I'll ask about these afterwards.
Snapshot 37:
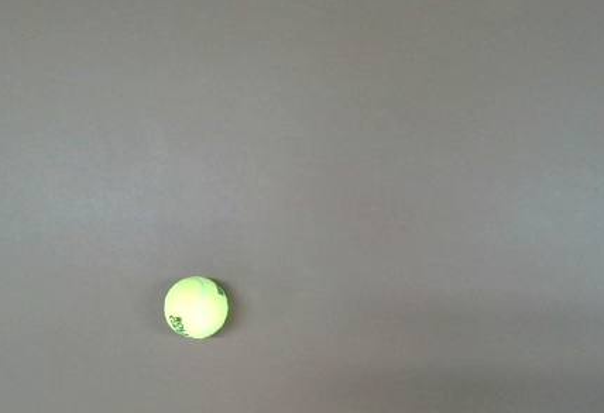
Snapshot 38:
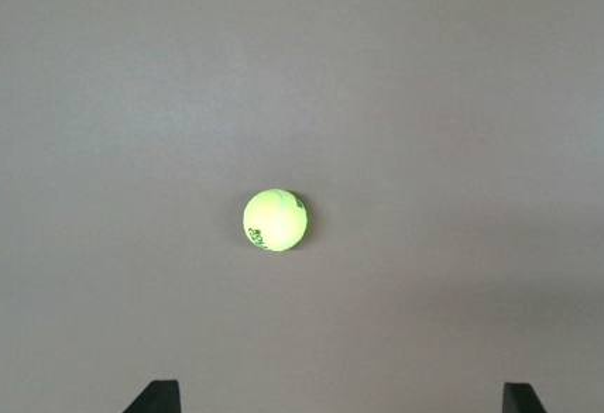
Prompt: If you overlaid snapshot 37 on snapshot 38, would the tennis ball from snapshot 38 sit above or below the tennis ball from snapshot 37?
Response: above

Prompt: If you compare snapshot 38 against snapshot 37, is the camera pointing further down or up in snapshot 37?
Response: up

